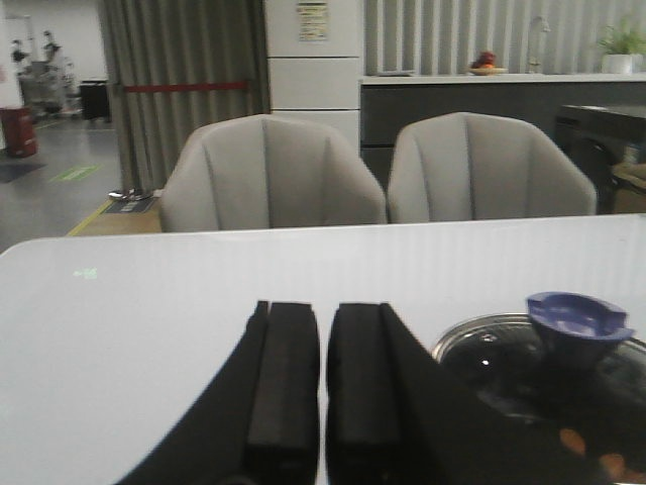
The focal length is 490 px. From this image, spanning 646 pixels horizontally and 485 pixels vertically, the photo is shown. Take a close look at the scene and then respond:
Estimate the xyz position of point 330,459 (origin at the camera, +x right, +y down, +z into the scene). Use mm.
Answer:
(1, 39, 82)

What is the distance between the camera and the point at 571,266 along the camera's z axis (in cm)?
72.5

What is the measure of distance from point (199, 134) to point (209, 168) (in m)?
0.088

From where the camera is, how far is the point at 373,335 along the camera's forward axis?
0.103m

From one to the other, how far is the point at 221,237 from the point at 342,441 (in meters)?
0.775

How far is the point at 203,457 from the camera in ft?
0.215

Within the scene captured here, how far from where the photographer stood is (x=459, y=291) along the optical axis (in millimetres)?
643

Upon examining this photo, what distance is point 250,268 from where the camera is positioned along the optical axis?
712mm

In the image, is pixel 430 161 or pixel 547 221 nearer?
pixel 547 221

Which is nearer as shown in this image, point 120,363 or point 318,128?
point 120,363

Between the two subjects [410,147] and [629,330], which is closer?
[629,330]

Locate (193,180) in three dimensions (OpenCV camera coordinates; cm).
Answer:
(-27.9, -8.5, 106.0)

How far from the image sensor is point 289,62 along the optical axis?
3.109 m

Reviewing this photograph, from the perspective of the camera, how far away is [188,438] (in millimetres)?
70

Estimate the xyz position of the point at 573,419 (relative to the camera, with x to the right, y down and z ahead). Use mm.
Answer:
(147, 117, 293)

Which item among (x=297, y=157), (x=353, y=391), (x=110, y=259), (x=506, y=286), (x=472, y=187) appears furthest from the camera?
(x=472, y=187)

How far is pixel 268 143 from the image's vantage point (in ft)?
3.833

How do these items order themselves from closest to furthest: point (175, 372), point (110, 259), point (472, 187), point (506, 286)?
1. point (175, 372)
2. point (506, 286)
3. point (110, 259)
4. point (472, 187)

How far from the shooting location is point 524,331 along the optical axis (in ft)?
1.281

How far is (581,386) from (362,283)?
38.3 cm

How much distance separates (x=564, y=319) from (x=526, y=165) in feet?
3.171

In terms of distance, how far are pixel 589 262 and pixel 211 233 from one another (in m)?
0.597

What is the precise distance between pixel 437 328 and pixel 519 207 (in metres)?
0.759
